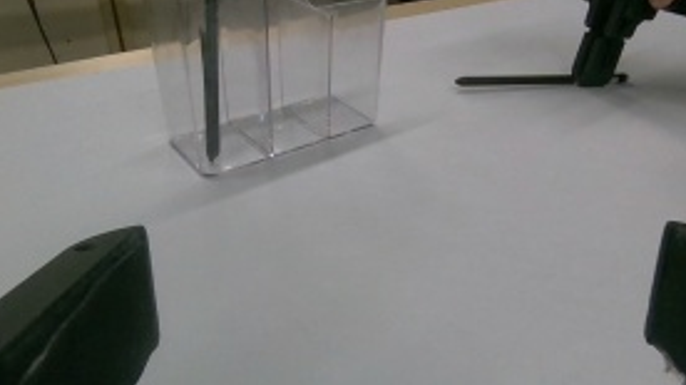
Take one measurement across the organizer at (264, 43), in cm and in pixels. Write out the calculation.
Physical span: about 13.4 cm
Edge pixels: (156, 75), (382, 39)
Span in the image = sqrt((382 - 156)^2 + (75 - 39)^2) = 229 px
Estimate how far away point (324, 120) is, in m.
0.33
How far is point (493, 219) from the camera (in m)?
0.28
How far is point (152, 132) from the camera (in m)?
0.35
